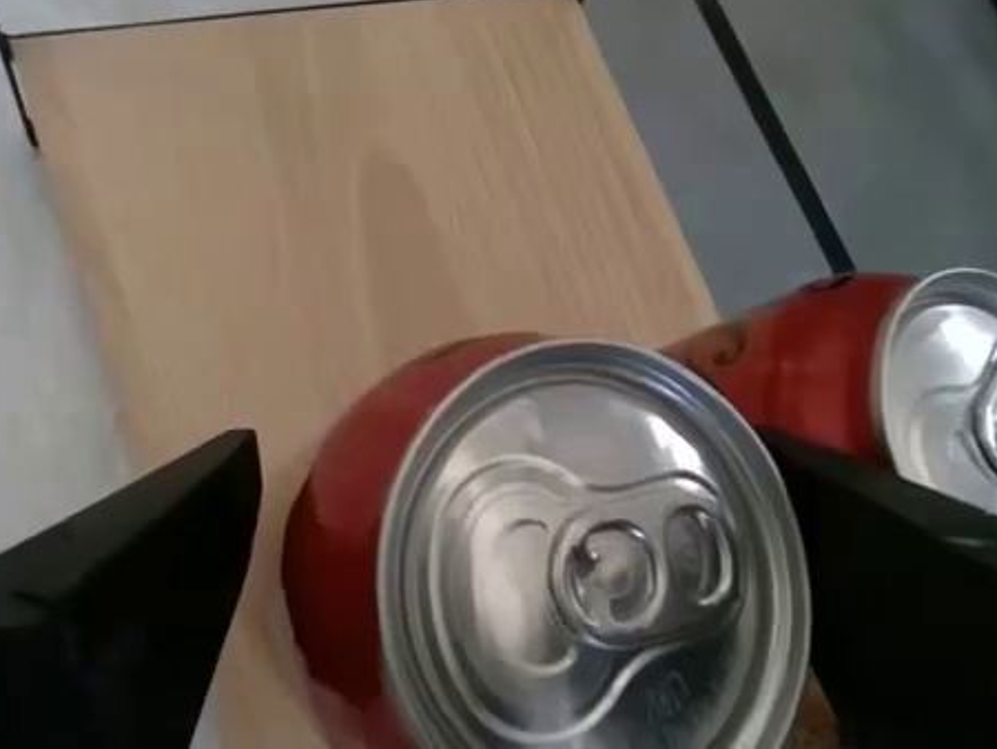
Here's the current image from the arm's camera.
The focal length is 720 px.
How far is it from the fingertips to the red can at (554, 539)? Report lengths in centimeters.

around 2.8 cm

